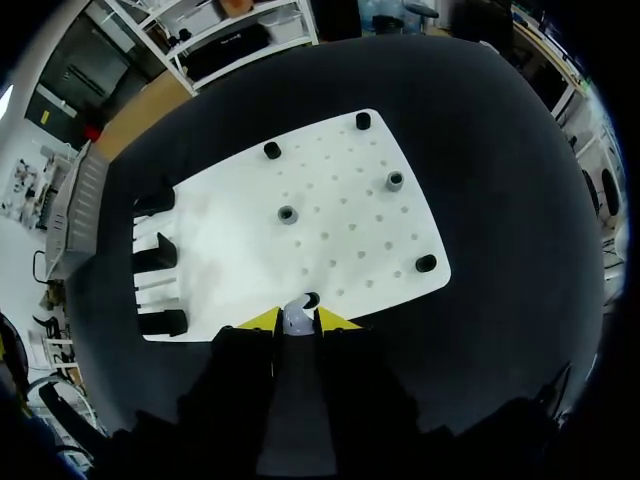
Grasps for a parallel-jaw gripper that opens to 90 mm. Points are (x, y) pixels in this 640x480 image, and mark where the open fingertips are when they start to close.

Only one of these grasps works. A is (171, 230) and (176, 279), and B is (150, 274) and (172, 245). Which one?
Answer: A

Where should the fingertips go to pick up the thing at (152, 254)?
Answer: [[153, 239], [158, 287]]

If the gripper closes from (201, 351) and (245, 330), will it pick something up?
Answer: No

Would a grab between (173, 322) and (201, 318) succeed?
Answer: Yes

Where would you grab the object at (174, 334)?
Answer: [[164, 303], [209, 342]]

